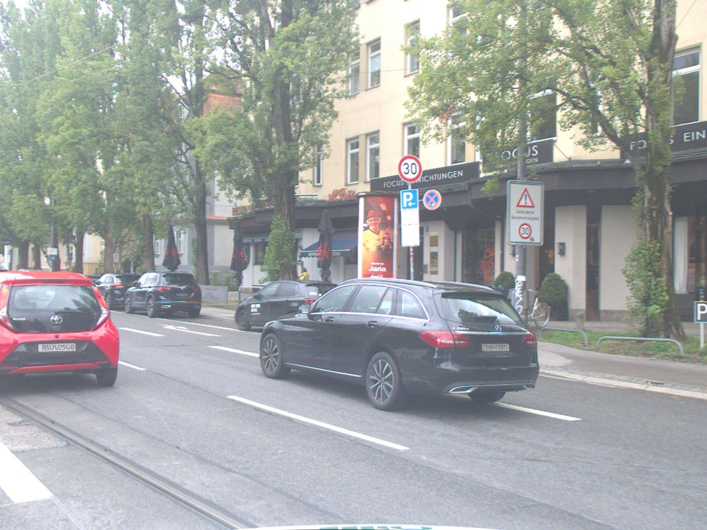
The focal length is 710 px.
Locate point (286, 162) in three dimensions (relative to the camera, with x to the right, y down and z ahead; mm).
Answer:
(-2560, -3746, 27169)

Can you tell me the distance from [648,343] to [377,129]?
69.4 feet

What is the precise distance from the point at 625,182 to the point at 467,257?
10737 mm

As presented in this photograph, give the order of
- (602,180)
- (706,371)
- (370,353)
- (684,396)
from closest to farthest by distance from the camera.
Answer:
(370,353) < (684,396) < (706,371) < (602,180)

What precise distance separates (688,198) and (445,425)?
663 inches

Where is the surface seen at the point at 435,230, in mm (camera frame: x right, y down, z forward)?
(3521, -1394, 30701)

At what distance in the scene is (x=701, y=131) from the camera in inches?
777

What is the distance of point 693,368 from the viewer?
12.5 m

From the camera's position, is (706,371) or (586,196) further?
(586,196)

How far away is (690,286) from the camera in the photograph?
22.7 m

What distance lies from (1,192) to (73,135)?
32.2 meters

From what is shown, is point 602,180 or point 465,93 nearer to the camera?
point 465,93

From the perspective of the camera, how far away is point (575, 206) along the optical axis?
2311 cm

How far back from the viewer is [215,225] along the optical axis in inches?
2147

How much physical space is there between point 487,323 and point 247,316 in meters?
13.6

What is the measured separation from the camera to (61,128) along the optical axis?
4663 centimetres

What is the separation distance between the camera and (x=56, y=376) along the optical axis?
8.56 meters

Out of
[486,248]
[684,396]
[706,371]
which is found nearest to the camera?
[684,396]

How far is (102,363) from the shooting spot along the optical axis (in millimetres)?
8534

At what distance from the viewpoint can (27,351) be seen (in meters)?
8.11

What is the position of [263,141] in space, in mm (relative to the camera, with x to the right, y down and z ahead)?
(-3499, -4568, 27511)

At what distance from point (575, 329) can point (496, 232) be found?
346 inches

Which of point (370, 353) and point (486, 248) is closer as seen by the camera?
point (370, 353)
